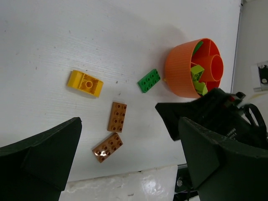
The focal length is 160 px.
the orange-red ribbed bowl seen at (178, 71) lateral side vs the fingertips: right
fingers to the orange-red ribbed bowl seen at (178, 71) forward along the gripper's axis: 21.7 centimeters
